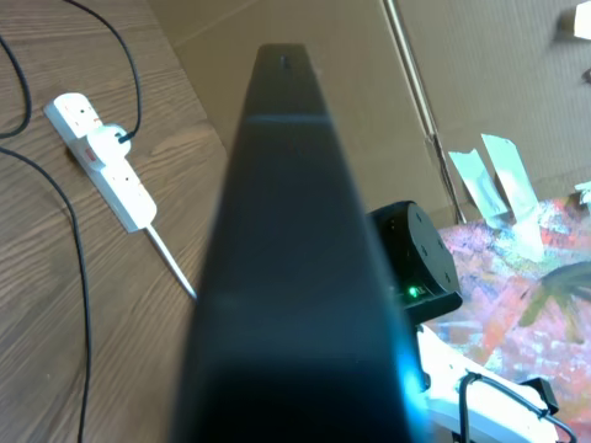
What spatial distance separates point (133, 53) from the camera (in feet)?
2.384

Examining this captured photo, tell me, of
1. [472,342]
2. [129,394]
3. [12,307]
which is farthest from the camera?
[472,342]

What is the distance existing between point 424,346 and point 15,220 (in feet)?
1.460

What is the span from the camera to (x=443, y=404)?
0.312 m

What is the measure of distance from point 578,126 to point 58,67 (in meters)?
0.908

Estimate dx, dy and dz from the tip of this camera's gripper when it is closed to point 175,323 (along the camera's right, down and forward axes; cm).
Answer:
(-18.5, 12.5, 52.5)

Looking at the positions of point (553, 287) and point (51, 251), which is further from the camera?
point (553, 287)

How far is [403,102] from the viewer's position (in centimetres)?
81.1

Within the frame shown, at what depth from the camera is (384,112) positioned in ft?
2.711

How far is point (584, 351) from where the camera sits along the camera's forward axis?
1.022 m

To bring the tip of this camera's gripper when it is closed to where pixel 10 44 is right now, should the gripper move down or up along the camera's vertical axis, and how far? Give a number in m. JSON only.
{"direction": "up", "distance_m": 0.259}

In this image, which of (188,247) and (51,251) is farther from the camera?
(188,247)

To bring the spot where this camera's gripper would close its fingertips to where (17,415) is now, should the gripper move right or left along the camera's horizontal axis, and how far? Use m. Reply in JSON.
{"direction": "left", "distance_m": 0.272}

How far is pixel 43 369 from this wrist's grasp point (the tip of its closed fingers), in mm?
441

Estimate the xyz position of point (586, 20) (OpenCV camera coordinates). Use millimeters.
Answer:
(503, -348, 697)

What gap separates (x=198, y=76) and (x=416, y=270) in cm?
79.7

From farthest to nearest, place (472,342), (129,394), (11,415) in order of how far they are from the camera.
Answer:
1. (472,342)
2. (129,394)
3. (11,415)

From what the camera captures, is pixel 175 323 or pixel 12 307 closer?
pixel 12 307

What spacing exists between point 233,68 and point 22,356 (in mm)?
664

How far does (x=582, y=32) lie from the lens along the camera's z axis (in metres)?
0.706

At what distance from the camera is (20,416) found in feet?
1.273

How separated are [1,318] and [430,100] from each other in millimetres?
775

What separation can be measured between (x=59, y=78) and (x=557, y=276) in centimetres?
106.9

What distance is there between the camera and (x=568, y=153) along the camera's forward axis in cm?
80.3

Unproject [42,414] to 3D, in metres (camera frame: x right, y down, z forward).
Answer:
(-0.264, 0.201, 0.407)

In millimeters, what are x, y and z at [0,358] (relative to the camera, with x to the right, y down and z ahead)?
(-293, 136, 387)

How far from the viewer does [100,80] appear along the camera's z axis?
625 millimetres
